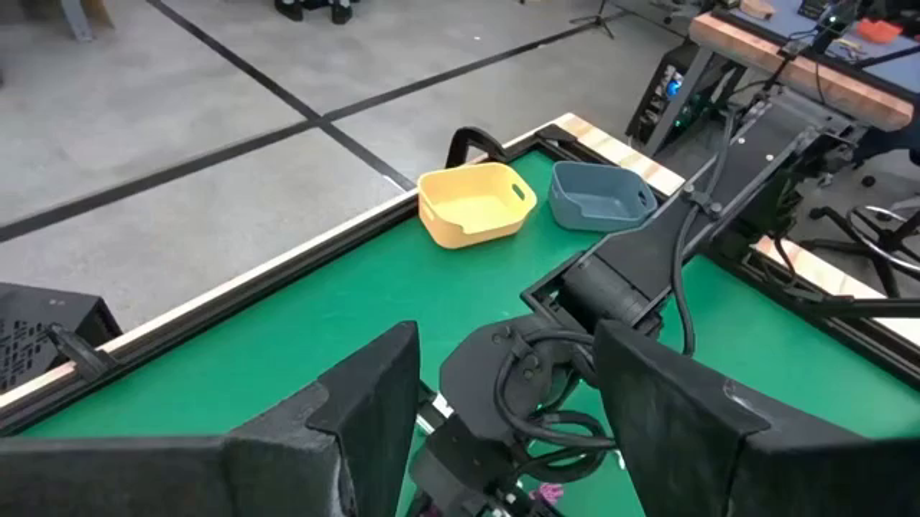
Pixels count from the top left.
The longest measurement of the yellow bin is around 17.1 centimeters.
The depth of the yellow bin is 71.0 centimeters.
